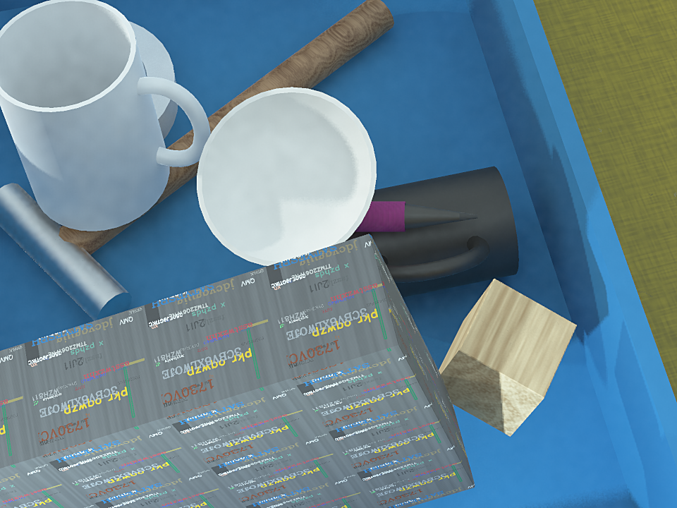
Distance, point (67, 224) to the bowl at (285, 175)?
[A] 50.1 centimeters
[B] 27.5 centimeters
[C] 8.3 centimeters
[D] 15.1 centimeters
Answer:
D
does the bowl at (285, 175) sit further than 50 centimeters away from the lens
[A] No
[B] Yes
Answer:
B
Please tell me the depth of the mug at (97, 137) as seen from the camera.
[A] 105.2 centimeters
[B] 160.3 centimeters
Answer:
A
Can you tell how far the block at (505, 357) is from the camera?
[A] 11.1 centimeters
[B] 22.7 centimeters
[C] 46.6 centimeters
[D] 95.6 centimeters
Answer:
D
Between the mug at (97, 137) and point (140, 294), how far is it?
[A] 12.1 centimeters
[B] 25.3 centimeters
Answer:
A
